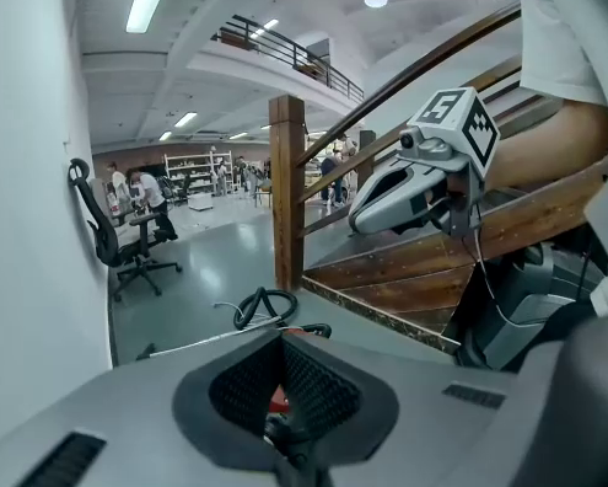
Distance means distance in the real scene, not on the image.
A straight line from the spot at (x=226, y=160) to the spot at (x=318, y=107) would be 3.1 meters long.
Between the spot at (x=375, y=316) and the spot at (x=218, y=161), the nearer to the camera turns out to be the spot at (x=375, y=316).
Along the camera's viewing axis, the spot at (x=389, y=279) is 1.0 meters out.
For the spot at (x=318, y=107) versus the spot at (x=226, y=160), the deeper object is the spot at (x=226, y=160).
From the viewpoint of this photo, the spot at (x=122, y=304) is 1.0 meters away.
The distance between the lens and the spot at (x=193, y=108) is 3.3 meters.
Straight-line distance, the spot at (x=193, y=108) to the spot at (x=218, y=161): 1.9 meters.
